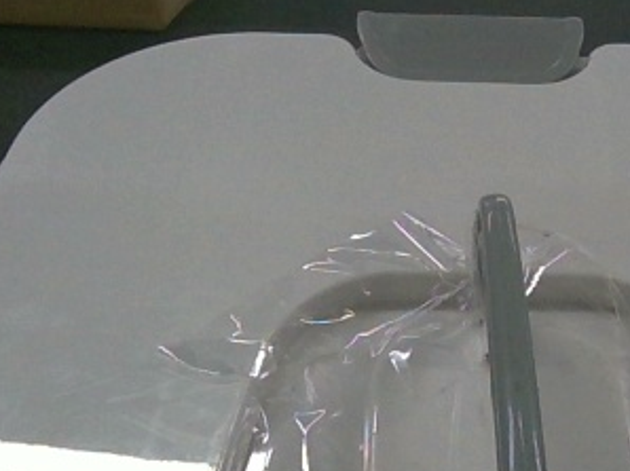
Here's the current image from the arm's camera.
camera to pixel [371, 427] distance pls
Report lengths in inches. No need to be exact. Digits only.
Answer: 6
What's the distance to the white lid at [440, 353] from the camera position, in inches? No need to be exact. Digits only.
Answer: 6
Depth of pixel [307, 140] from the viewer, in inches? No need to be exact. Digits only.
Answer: 8
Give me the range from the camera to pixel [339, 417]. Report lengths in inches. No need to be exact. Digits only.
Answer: 6
